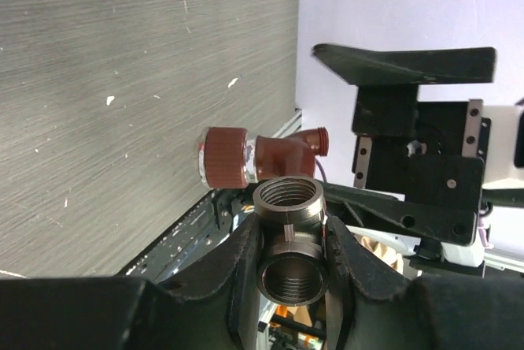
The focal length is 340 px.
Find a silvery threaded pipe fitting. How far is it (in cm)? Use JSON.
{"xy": [297, 247], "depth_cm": 11.5}
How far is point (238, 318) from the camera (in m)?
0.084
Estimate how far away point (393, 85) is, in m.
0.252
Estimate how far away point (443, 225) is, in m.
0.214
